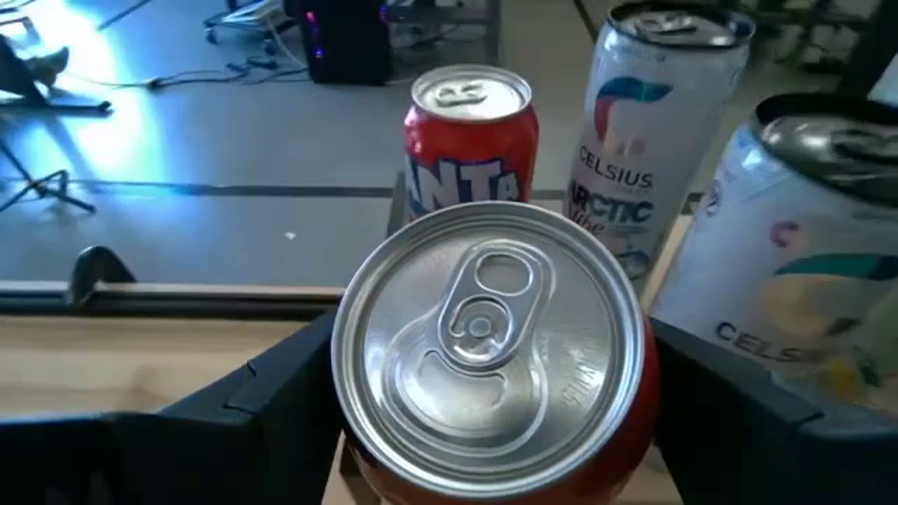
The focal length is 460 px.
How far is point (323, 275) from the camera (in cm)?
170.5
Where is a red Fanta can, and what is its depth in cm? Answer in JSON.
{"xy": [470, 133], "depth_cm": 19.5}
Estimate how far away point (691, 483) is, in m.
0.082
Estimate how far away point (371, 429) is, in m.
0.076
